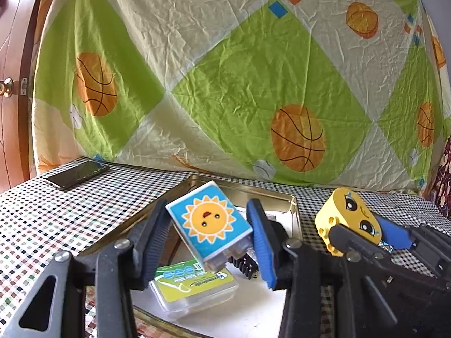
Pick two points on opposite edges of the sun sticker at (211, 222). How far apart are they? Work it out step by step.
Real size ≈ 2.5 cm
Opposite edges: (193, 202), (225, 239)
Size in the image = √((225 - 193)² + (239 - 202)²) = 49 px
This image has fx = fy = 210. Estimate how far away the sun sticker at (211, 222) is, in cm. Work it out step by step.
Distance from the camera = focal length · real size / size in the image = 210 · 2.5 / 49 = 10.7 cm
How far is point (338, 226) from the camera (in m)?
0.121
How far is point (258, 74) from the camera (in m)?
0.431
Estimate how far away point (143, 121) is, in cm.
48.3
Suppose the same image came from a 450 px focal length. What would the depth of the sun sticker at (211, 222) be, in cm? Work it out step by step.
Distance from the camera = focal length · real size / size in the image = 450 · 2.5 / 49 = 23.0 cm
